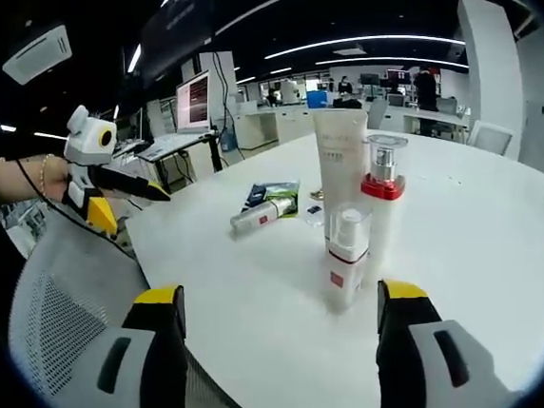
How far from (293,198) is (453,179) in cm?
44.9

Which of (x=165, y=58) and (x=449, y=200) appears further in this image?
(x=165, y=58)

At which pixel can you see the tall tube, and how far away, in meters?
(340,155), 0.190 meters

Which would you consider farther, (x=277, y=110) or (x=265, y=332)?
(x=277, y=110)

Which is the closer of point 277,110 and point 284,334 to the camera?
point 284,334

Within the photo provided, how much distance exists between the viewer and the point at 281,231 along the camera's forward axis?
33.8cm

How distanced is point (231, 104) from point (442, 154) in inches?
152.14

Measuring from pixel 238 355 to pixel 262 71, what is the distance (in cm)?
614.4

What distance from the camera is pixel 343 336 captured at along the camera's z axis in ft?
0.533

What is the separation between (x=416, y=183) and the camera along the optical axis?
1.295 feet

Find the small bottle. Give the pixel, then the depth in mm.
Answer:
[345, 255], 150 mm

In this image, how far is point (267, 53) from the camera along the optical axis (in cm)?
433.6

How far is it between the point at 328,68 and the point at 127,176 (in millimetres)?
6233

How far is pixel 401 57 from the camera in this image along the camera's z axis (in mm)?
3630

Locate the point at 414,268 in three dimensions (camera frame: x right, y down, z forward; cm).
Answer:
(18.8, 8.8, 20.9)

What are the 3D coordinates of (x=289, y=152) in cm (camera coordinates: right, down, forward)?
(6.6, -19.5, 74.5)

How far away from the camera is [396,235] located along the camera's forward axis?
0.271 metres

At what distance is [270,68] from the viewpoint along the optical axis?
4819mm

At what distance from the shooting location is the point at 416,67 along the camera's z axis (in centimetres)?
361.8

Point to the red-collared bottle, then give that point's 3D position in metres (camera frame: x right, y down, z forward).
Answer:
(383, 184), at (0.096, -0.017, 0.154)
